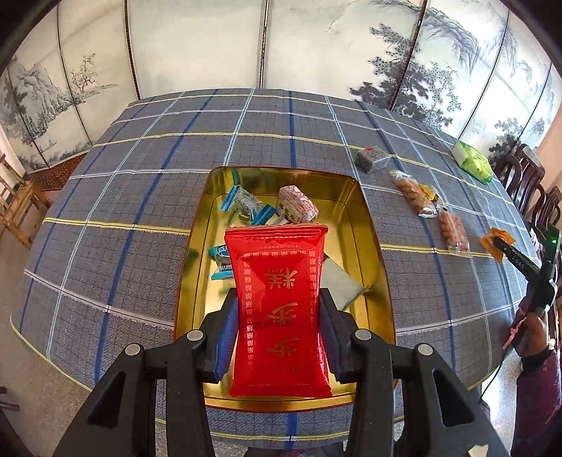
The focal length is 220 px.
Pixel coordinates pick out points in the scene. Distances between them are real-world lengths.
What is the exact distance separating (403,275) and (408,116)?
78.8 cm

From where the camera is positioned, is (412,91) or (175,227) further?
(412,91)

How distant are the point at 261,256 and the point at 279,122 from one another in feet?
1.22

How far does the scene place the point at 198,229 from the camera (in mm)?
202

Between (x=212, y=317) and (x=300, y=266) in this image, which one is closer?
(x=212, y=317)

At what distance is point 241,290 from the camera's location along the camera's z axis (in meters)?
0.11

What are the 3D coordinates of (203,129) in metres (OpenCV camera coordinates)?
(-0.147, -0.212, 0.362)

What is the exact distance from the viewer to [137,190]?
0.27 meters

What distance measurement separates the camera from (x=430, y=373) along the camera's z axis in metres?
0.05

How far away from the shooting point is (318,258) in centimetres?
11.5

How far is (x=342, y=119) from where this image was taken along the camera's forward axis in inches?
17.20

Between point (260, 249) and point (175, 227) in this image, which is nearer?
point (260, 249)

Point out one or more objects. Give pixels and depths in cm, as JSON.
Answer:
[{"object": "red snack packet", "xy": [279, 310], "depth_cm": 10.8}, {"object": "grey-white packet", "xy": [339, 285], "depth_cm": 20.3}, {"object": "gold tin", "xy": [368, 225], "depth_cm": 21.3}]

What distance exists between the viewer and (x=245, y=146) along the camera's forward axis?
0.34 meters

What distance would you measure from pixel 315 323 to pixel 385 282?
0.10 m

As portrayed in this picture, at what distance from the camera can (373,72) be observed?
53.3 cm

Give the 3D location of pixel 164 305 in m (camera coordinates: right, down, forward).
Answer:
(-0.117, 0.067, 0.191)

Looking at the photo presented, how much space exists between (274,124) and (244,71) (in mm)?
401
